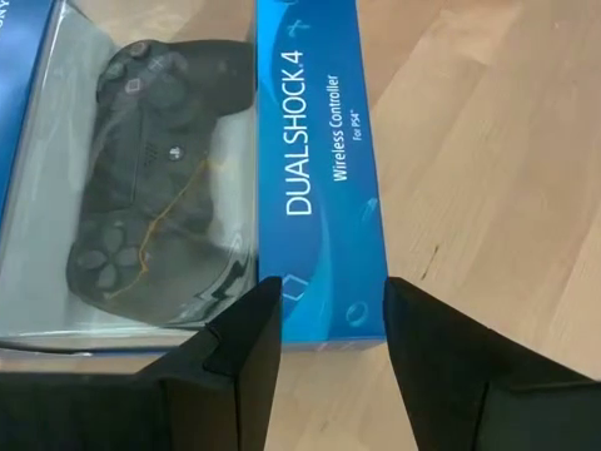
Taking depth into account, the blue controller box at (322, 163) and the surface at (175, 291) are 8.0 centimeters apart.
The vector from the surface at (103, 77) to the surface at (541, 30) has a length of 28.4 centimeters.
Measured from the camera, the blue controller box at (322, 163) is 16.5 centimeters away.
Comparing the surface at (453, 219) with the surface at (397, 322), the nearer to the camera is the surface at (397, 322).
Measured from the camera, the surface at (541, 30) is 28.1 centimeters away.
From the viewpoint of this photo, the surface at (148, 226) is 17.3 centimeters away.
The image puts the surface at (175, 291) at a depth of 16.7 centimeters.
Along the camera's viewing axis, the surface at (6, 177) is 16.1 centimeters out.
